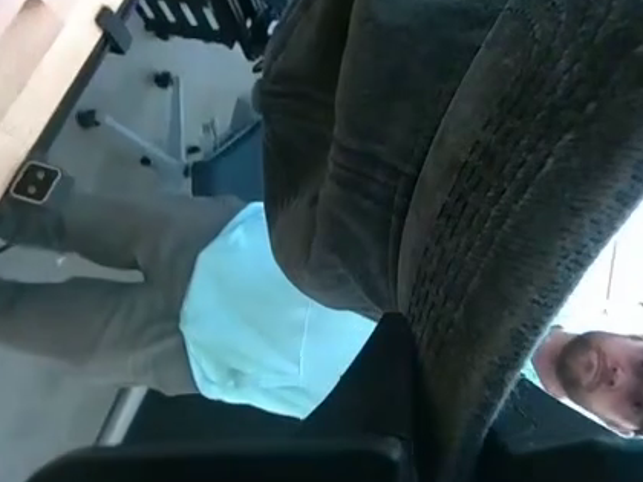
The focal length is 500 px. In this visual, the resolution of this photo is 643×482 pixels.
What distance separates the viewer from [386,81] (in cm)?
12.4

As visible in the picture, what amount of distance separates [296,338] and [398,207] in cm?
69.8

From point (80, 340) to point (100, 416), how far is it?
4.809ft

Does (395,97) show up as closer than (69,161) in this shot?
Yes

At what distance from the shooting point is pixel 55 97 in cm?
58.9

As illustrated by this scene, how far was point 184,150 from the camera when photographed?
2.075 metres

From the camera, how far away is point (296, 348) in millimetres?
794

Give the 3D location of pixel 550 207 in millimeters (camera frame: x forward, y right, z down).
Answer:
(71, 34, -5)

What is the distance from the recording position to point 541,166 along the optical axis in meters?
0.074

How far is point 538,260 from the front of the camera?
0.235 ft

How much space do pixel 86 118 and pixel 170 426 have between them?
1197 millimetres

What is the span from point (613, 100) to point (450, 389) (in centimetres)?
4.8

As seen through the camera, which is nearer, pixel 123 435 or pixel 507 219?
pixel 507 219

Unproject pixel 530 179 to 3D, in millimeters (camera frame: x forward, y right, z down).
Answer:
(75, 33, -10)

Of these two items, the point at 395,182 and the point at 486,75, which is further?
the point at 395,182

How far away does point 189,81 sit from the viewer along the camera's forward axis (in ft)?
6.764

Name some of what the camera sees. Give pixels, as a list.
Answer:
- person (623,386)

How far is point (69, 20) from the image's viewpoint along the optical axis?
0.582 metres
